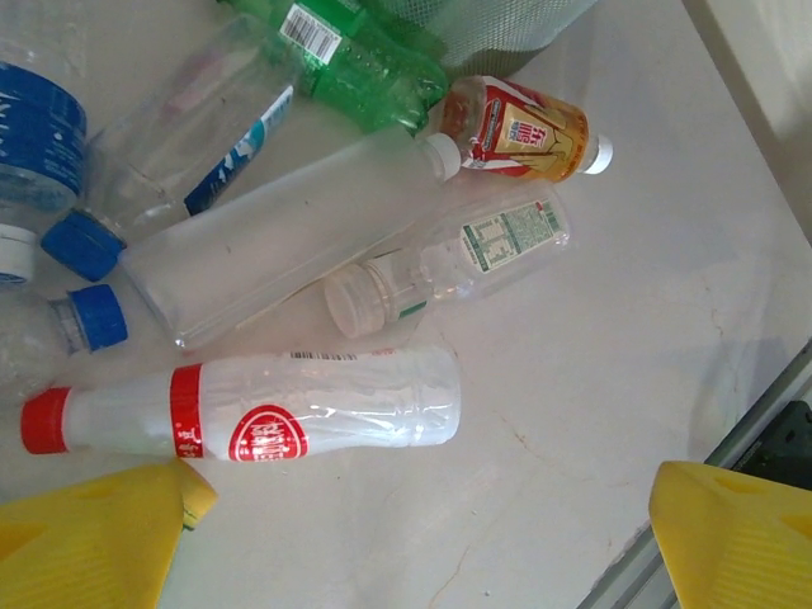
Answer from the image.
The gripper is over the red-capped white bottle at column 294, row 405 and must go to the blue cap at column 78, row 240. Which way across the image should it move, left or right?
left
If someone meant to list the blue cap at column 78, row 240 and the red-capped white bottle at column 294, row 405 from left to right but mistakenly went right to left, which would they name first, the red-capped white bottle at column 294, row 405 or the blue cap at column 78, row 240?
the red-capped white bottle
Of two statements, 'the red cap at column 41, row 424 is left of the centre' and 'the red cap at column 41, row 424 is right of the centre', which is false, the first or the second?
the second
